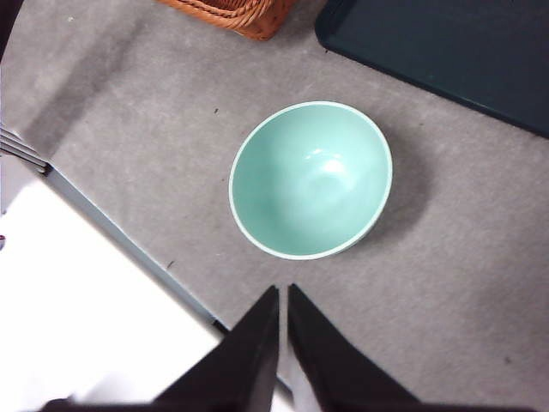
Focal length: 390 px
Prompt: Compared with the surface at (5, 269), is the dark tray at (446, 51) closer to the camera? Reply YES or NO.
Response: YES

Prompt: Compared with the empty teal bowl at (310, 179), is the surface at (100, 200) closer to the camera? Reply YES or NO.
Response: NO

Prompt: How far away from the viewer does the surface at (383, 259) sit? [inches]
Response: about 11.6 in

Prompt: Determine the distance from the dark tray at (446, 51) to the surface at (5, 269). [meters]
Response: about 0.489 m

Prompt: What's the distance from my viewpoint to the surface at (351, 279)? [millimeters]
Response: about 298 mm

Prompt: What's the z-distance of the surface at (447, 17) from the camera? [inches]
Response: about 13.0 in

